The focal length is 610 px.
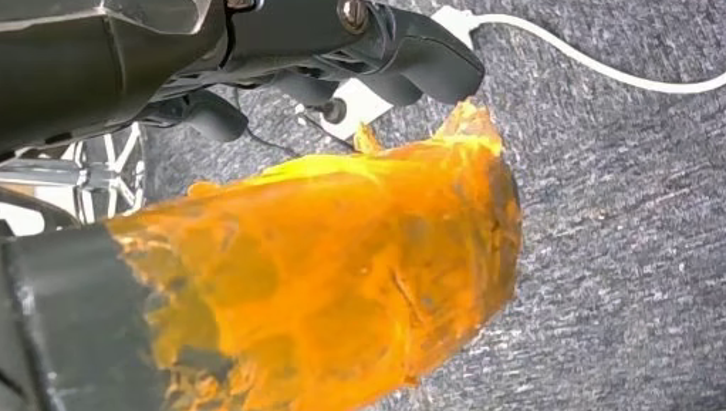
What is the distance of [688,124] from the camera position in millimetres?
547

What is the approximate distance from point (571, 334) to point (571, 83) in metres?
0.245

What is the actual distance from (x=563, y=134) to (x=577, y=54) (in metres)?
0.076

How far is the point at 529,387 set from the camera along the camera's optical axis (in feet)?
2.074

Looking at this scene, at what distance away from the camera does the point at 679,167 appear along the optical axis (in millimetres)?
549

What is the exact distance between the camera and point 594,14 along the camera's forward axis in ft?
1.998

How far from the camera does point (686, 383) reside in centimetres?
53.4

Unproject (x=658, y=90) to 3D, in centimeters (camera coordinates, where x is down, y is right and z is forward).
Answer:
(-10.0, 25.9, 56.5)

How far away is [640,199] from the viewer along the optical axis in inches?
22.46

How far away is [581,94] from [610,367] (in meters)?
0.261

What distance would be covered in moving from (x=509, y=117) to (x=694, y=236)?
0.709ft

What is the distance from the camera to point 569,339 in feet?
1.991

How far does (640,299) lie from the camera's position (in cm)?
56.5

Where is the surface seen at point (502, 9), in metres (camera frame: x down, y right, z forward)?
(-0.207, 0.146, 0.678)

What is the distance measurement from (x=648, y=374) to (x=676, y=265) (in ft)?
0.332

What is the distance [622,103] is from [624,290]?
0.172 meters

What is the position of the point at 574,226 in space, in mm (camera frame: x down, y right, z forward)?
(22, 204, 611)

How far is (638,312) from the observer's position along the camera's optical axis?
565mm
